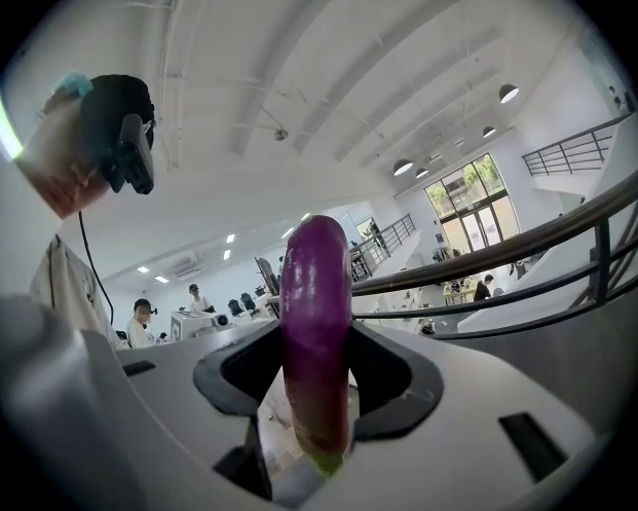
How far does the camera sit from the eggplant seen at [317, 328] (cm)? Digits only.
8.1
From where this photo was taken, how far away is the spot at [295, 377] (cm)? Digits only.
8.2
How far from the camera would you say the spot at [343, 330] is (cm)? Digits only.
8.5
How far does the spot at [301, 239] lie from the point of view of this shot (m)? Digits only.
0.094
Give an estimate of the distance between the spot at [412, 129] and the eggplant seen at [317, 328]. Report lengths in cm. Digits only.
450.2
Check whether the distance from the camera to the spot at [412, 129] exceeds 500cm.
No
